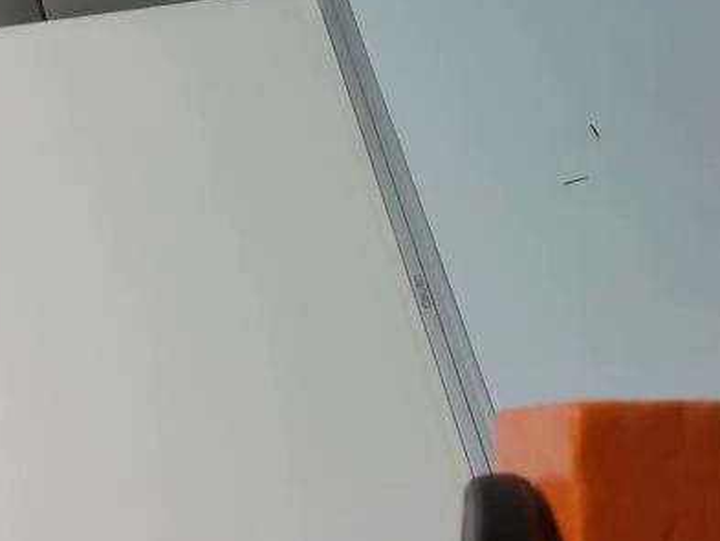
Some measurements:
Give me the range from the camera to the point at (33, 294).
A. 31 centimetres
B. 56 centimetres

B.

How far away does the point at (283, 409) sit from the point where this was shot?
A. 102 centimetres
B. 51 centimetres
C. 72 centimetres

B.

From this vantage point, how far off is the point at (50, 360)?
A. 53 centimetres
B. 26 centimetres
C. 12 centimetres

A.

